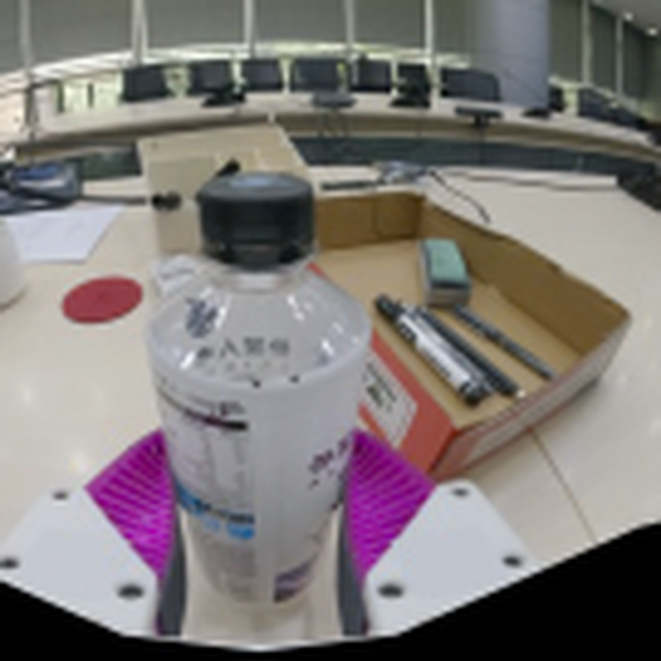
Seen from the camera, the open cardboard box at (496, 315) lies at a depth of 418 millimeters.
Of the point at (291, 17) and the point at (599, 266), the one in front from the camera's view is the point at (599, 266).
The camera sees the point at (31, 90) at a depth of 3483 millimeters.
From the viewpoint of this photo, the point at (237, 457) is 98 millimeters away.
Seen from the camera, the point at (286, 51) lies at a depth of 4628 millimeters.
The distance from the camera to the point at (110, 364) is 326 millimeters.
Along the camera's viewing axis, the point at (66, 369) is 313 millimeters out.
